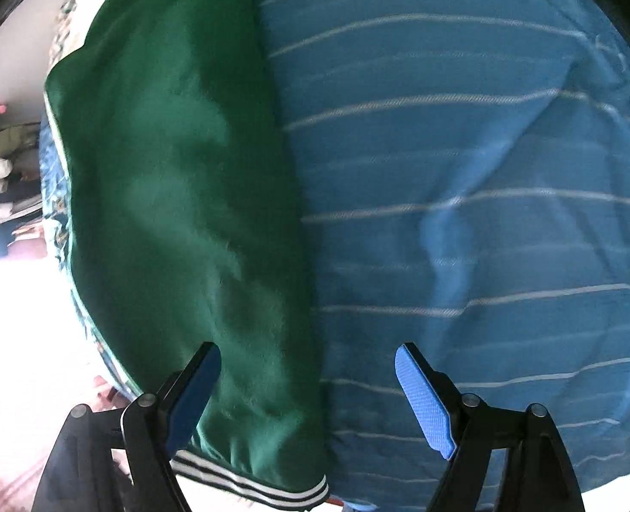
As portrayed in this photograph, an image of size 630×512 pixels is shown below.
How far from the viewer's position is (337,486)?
0.748 feet

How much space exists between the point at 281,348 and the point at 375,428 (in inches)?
4.71

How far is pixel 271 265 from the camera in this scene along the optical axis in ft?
0.558

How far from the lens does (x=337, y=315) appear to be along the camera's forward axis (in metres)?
0.186

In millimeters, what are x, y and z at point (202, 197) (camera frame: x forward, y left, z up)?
(155, 71, 38)

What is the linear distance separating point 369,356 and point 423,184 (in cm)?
12.6

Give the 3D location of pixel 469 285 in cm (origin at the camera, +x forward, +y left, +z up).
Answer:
(14.4, -9.6, -1.7)

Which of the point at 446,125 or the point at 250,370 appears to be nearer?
the point at 446,125

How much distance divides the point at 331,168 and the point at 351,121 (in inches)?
1.32

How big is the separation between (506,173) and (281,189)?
0.143m

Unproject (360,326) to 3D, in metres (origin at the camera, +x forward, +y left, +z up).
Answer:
(0.181, -0.032, -0.049)

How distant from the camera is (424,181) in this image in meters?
0.143

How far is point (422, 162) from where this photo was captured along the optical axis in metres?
0.140

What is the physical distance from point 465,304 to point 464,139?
0.101 m

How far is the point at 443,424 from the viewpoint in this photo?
0.197 feet

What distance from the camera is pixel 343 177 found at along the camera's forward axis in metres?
0.162

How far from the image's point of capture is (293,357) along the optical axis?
17.8cm

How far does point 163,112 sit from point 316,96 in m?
0.108

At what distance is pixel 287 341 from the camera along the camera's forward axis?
0.578ft
